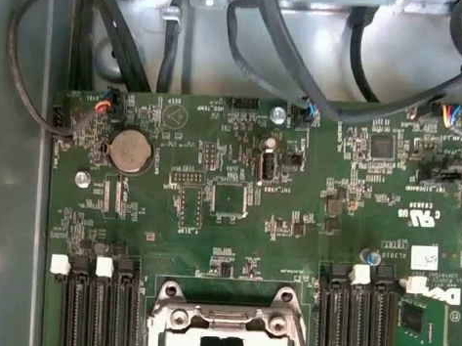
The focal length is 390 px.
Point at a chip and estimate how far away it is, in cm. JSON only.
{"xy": [382, 143], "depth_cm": 18.8}
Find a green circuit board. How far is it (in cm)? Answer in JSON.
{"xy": [241, 201], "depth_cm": 18.9}
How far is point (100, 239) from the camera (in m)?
0.190
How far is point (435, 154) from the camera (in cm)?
18.8
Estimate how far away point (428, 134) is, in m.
0.188
